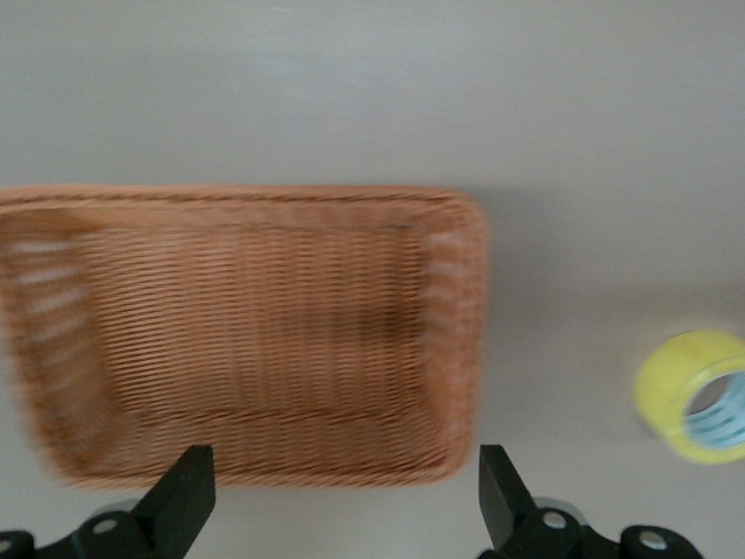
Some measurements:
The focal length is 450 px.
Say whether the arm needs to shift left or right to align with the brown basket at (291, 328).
The answer is left.
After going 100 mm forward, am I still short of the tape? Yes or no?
yes
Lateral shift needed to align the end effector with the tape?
Close to 280 mm to the right.
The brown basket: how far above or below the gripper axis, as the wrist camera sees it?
About 4 mm up.
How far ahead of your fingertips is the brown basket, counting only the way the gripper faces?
I'd say 225 mm.
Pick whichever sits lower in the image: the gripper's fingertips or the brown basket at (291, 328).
The gripper's fingertips are lower in the image.
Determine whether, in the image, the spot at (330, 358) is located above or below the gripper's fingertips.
In the image, the spot at (330, 358) is above the gripper's fingertips.
